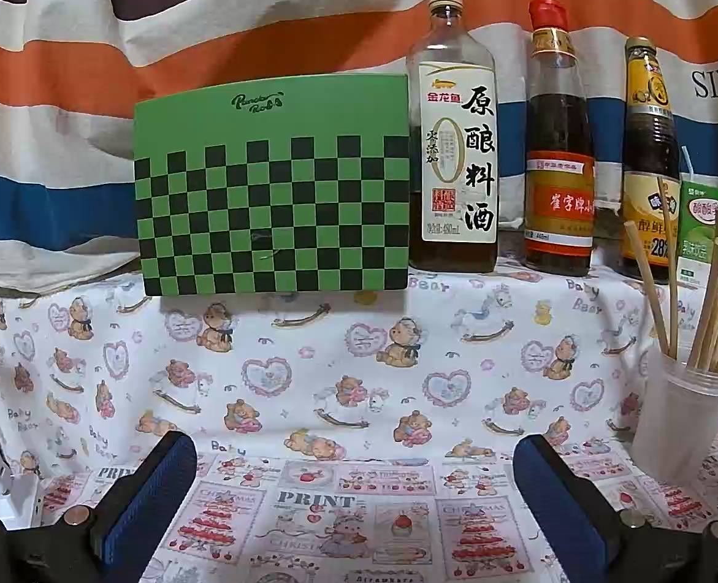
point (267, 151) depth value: 20.5 cm
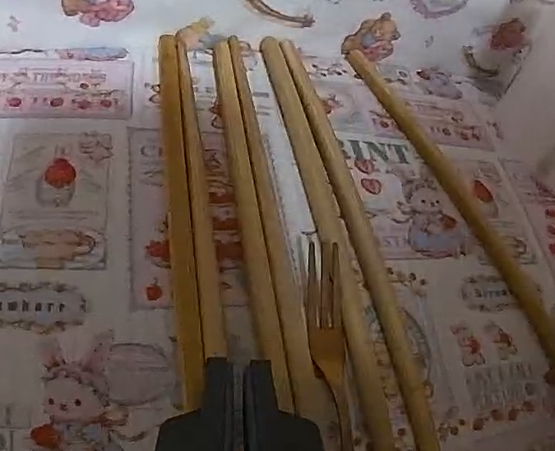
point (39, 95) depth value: 17.6 cm
